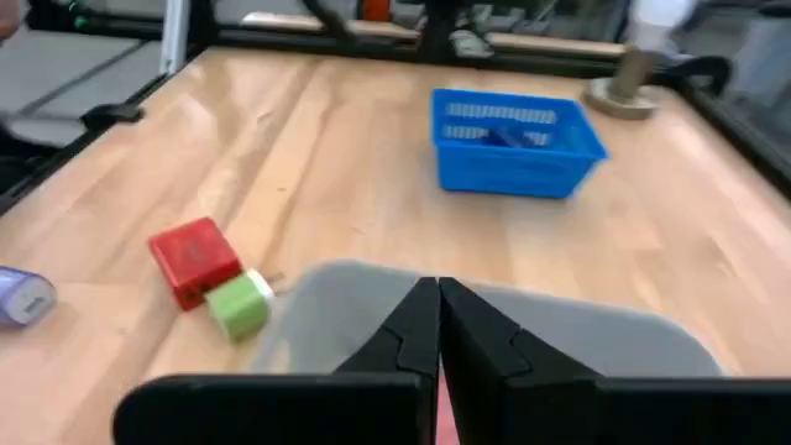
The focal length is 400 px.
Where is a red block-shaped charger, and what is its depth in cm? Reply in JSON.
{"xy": [193, 252], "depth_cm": 27.3}
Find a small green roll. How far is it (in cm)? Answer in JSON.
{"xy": [240, 298], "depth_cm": 24.4}
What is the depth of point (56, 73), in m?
2.29
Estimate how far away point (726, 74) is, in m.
0.59
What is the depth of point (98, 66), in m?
2.41
